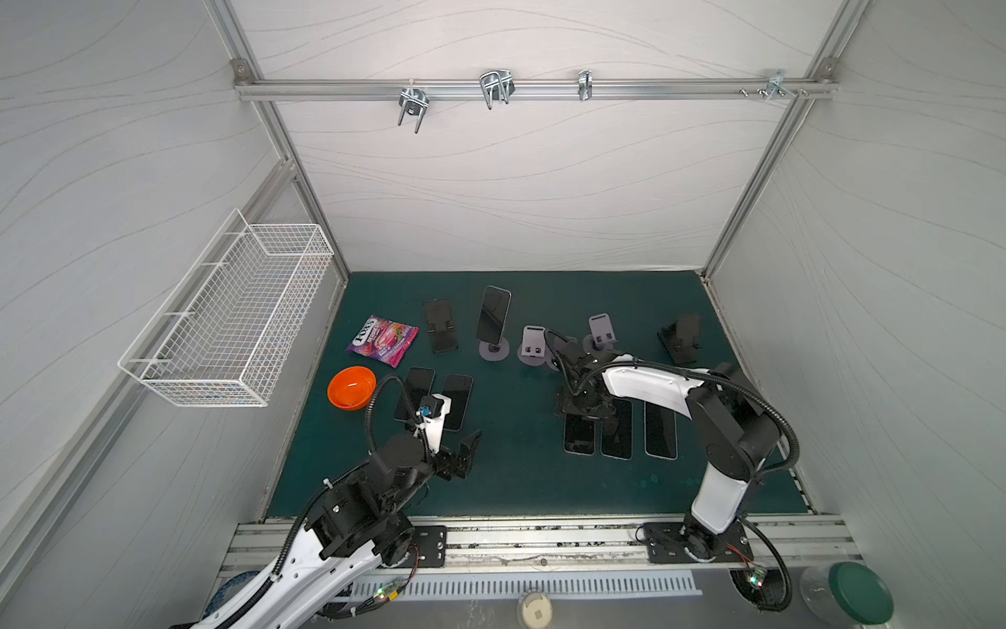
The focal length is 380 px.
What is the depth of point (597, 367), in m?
0.689
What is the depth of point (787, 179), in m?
0.941
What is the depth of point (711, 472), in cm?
56.5
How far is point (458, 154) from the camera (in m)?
0.960
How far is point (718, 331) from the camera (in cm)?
112.1
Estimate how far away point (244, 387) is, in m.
0.556
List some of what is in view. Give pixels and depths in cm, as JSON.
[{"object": "black folding phone stand", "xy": [443, 324], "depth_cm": 104.4}, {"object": "green lid jar", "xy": [845, 594], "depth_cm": 61.9}, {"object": "grey round stand base", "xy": [490, 351], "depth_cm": 105.4}, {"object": "white wire basket", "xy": [238, 314], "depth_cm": 72.4}]
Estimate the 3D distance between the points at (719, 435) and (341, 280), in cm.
114.9
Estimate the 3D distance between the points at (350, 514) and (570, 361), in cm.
44.9
